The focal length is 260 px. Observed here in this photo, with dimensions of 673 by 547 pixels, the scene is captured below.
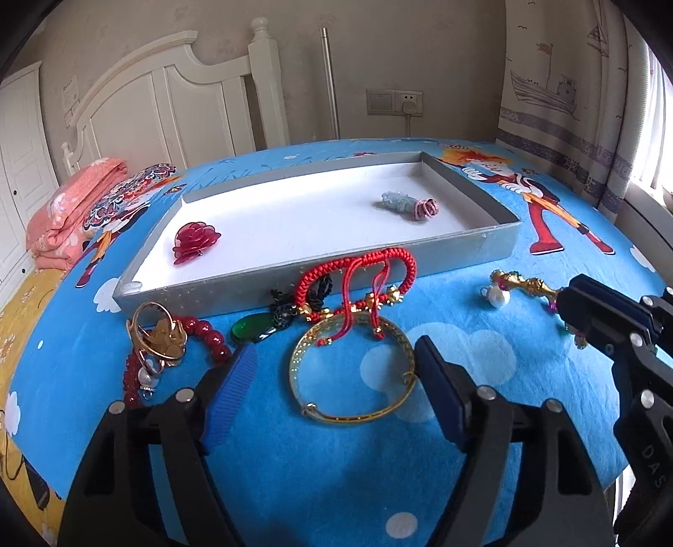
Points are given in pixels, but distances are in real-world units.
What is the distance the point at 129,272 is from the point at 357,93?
0.798 m

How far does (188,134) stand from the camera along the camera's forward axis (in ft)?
2.489

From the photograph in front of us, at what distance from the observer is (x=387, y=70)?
1.955ft

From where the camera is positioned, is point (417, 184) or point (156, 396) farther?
point (417, 184)

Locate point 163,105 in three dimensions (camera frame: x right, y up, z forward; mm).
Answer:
(-667, 664, 670)

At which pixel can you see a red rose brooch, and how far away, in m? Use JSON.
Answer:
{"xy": [196, 242], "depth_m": 0.194}

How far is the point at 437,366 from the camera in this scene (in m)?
0.087

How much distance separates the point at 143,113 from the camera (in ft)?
2.255

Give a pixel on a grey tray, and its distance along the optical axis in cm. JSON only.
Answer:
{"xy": [471, 253], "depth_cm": 15.6}

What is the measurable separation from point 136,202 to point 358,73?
2.312 feet

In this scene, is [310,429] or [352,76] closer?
[310,429]

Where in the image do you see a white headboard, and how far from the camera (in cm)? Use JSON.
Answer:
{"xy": [168, 93], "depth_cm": 63.7}

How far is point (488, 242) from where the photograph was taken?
15.2cm

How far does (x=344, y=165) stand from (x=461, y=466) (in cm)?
28.7

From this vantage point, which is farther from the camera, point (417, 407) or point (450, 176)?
point (450, 176)

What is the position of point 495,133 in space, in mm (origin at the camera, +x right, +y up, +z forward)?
(534, 480, 647)

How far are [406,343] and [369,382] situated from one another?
0.028m

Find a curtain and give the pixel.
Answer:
(568,84)

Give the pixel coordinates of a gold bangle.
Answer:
(353,370)

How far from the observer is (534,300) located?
0.450 ft

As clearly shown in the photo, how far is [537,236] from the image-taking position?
0.190 m

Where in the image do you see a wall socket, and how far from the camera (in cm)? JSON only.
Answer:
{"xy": [396, 101], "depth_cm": 66.1}

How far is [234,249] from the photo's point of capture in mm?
205
